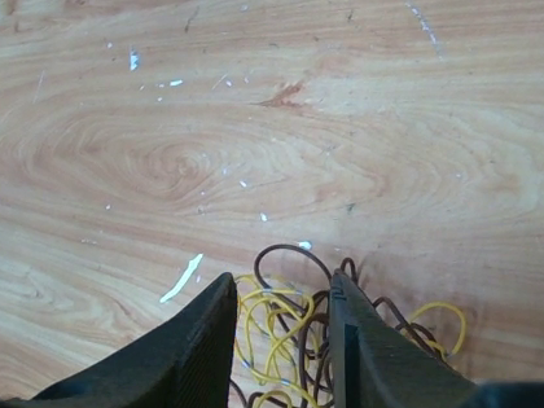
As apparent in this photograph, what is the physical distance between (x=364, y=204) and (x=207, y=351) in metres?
0.137

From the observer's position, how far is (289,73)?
26.1cm

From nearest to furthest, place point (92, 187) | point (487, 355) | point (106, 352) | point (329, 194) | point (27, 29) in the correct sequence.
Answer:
point (487, 355), point (329, 194), point (106, 352), point (92, 187), point (27, 29)

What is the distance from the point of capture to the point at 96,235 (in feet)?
1.047

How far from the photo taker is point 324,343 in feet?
0.723

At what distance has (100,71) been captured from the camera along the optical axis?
0.349 m

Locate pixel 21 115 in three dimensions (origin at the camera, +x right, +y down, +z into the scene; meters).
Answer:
(-0.170, -0.060, 0.392)

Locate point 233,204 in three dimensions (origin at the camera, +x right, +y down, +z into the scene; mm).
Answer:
(-17, 0, 265)

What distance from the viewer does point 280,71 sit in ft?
0.868

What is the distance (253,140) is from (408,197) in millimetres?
85

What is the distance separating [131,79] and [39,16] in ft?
0.413

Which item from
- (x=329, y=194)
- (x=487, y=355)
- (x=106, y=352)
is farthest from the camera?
(x=106, y=352)

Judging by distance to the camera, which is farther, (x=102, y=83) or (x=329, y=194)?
(x=102, y=83)

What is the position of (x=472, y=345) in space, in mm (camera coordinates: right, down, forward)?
(70, 49, 189)

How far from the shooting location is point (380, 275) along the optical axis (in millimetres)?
214

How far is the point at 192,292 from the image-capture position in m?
0.269

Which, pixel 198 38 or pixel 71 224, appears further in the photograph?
pixel 71 224

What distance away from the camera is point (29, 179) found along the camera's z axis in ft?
1.217

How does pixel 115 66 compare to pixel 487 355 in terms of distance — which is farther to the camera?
pixel 115 66

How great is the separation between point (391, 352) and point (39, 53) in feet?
1.227

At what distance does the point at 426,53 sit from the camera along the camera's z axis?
8.72 inches

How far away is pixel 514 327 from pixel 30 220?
296mm

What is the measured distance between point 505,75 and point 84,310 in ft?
0.800
